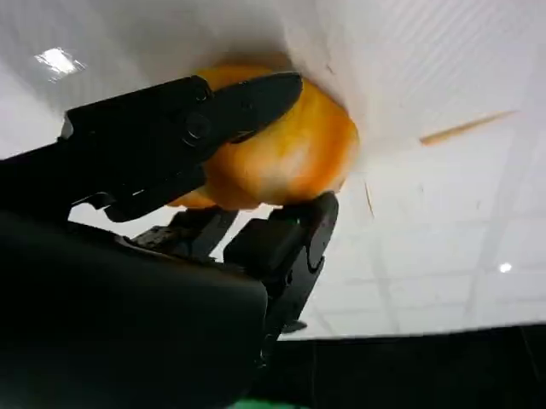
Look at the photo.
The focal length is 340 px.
**is point (316, 155) further away than 9 cm from cam
Reply YES or NO.**
YES

**From the camera, how far is point (441, 216), in centimetres?**
Somewhere near 22.6 cm.

**please estimate depth for point (372, 101)
Measure in centimetres.**
Around 15.4 cm.

**Measured from the camera, is point (354, 183) farther than point (121, 22)? Reply YES or NO.**
YES

**Compute the depth of point (285, 18) in camera coordinates. Measure in centimetres.**
Somewhere near 12.5 cm.

